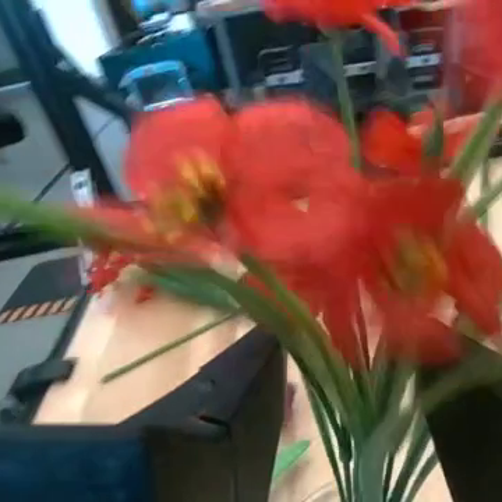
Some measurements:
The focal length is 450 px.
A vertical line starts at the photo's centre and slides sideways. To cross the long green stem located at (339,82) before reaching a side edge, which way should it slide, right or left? right
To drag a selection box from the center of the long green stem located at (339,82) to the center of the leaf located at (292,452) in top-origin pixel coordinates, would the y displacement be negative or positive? positive
